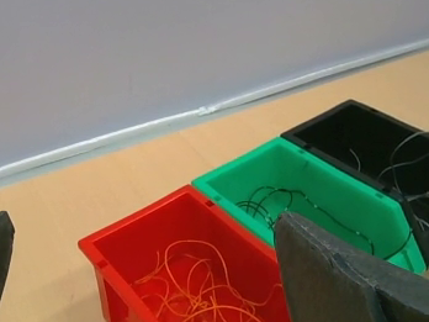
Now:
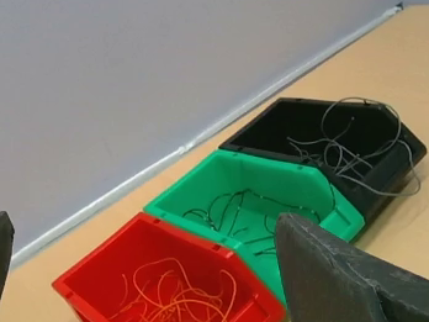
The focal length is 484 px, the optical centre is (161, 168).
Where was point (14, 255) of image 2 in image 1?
[6, 175]
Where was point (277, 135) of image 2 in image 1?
[336, 139]
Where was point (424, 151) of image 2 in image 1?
out of view
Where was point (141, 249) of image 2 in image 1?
[178, 226]
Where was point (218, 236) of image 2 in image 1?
hidden
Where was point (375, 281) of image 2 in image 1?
on the gripper
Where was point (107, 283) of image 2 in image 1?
[135, 254]
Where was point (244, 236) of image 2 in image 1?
hidden
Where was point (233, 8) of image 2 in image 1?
out of view
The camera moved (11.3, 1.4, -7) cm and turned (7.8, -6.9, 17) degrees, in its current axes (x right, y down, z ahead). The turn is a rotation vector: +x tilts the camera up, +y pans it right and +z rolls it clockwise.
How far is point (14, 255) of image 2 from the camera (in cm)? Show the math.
In image 1: (6, 175)
Lens distortion: small
Without the rotation = (6, 175) rotated by (-7.8, 6.9, -17) degrees = (84, 276)
Parallax in x = 84 - 14 = 70 px
Pixels from centre = 84 - 161 = -77 px
Depth = (focal length · move right - pixels from centre · move ahead) / parallax = (484 · 11.3 - (-77) · (-7)) / 70 = (5469.2 - 539) / 70 = 4930.2 / 70 = 70.4 cm
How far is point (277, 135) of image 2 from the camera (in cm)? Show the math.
In image 1: (336, 139)
Lens distortion: small
Without the rotation = (336, 139) rotated by (-7.8, 6.9, -17) degrees = (396, 143)
Parallax in x = 396 - 277 = 119 px
Pixels from centre = 396 - 161 = 235 px
Depth = (focal length · move right - pixels from centre · move ahead) / parallax = (484 · 11.3 - 235 · (-7)) / 119 = (5469.2 - (-1645)) / 119 = 7114.2 / 119 = 59.8 cm
